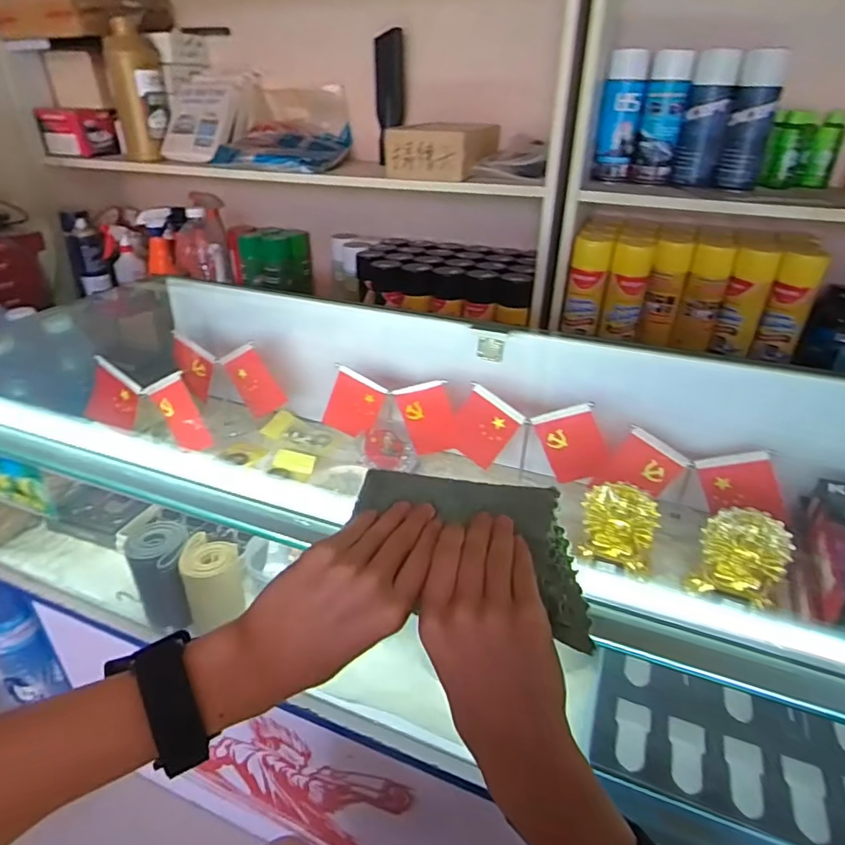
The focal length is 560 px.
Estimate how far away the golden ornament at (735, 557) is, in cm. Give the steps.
Endpoints: (699, 538), (791, 563)
Real size: about 10.1 cm
Apparent size = sqrt((791 - 699)^2 + (563 - 538)^2) = 95 px
Depth = focal length * real size / apparent size = 560 * 10.1 / 95 = 59.5 cm
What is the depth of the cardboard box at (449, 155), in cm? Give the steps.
Endpoints: (383, 147), (498, 147)
Real size: about 22.6 cm
Apparent size = 498 - 383 = 115 px
Depth = focal length * real size / apparent size = 560 * 22.6 / 115 = 110.1 cm
